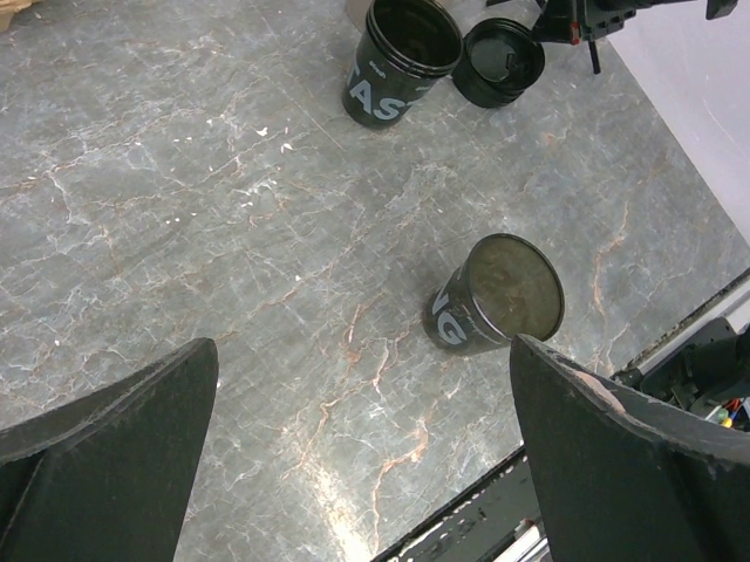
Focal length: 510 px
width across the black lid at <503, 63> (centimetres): 10.5
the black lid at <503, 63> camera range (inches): 22.7
